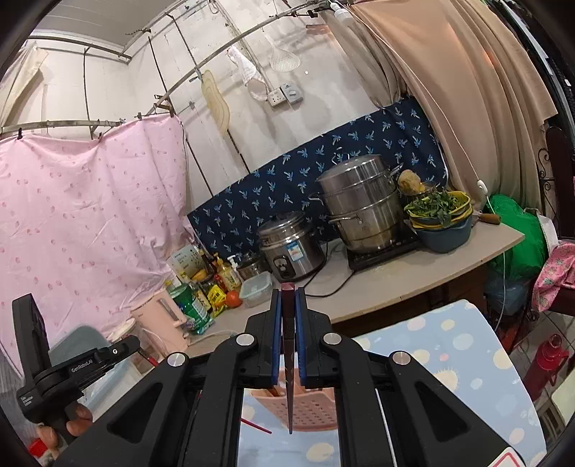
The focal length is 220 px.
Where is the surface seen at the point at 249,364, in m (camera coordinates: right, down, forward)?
(-0.014, 0.043, 0.069)

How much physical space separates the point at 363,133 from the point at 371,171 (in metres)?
0.406

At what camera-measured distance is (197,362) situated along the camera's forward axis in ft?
0.230

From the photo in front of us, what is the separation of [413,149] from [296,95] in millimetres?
659

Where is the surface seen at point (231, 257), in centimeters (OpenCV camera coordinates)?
(-32.6, 8.8, 122.9)

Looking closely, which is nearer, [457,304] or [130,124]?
[457,304]

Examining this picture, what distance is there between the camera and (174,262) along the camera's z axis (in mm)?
1093

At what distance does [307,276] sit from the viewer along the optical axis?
93.9 centimetres

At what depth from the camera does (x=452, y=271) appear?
0.502 metres

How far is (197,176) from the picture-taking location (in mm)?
1277

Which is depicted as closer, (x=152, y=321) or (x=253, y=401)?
(x=253, y=401)

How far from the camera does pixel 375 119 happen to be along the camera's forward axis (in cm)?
89.3

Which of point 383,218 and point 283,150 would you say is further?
point 283,150

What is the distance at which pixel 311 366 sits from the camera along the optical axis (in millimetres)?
68

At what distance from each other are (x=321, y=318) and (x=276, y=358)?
31mm

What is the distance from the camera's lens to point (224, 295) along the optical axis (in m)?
1.031

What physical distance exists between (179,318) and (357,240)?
70.6 cm

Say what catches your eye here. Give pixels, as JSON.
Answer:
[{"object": "dark maroon chopstick", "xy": [289, 388]}]
